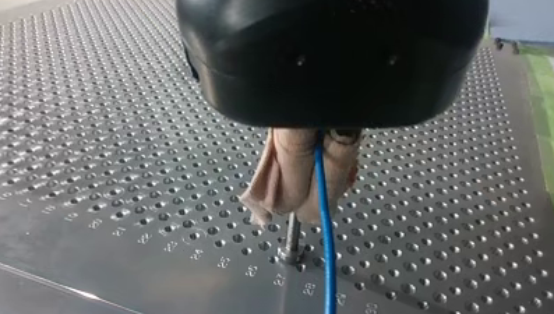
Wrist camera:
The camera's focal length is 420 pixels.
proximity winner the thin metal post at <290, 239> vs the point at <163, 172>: The thin metal post at <290, 239>
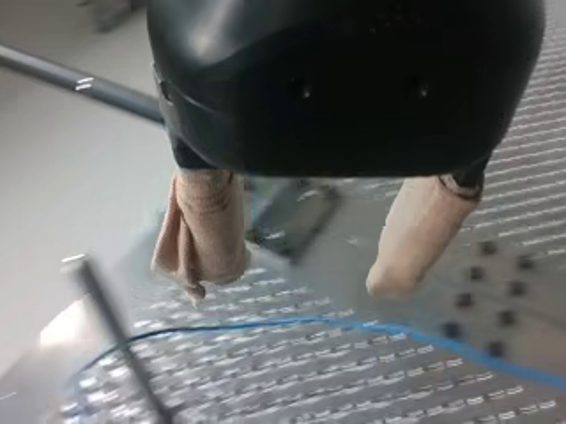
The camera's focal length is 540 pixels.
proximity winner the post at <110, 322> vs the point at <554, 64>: The post at <110, 322>
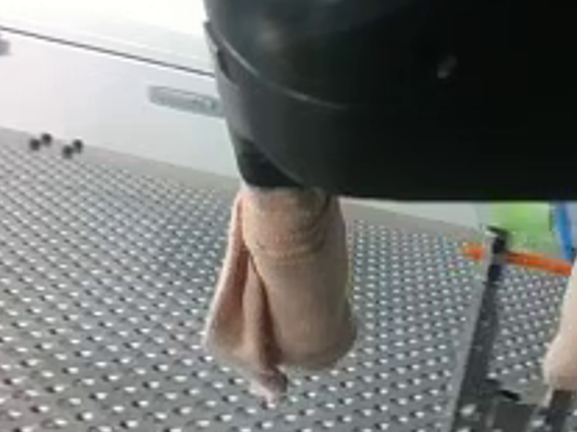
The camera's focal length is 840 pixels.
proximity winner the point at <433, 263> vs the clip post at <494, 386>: The clip post at <494, 386>
